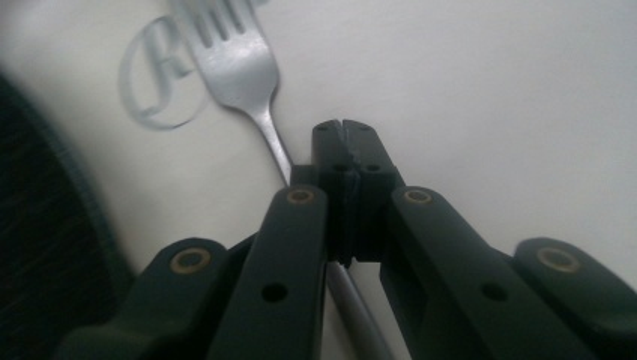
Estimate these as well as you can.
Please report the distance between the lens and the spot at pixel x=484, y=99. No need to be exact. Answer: The depth of the spot at pixel x=484, y=99 is 11 cm.
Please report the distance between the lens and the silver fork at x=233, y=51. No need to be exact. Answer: The depth of the silver fork at x=233, y=51 is 11 cm.
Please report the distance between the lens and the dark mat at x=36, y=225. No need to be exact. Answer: The depth of the dark mat at x=36, y=225 is 9 cm.
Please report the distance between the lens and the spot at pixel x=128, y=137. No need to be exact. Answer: The depth of the spot at pixel x=128, y=137 is 11 cm.
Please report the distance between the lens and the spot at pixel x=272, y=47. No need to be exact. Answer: The depth of the spot at pixel x=272, y=47 is 11 cm.
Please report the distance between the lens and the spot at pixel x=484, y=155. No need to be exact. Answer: The depth of the spot at pixel x=484, y=155 is 11 cm.
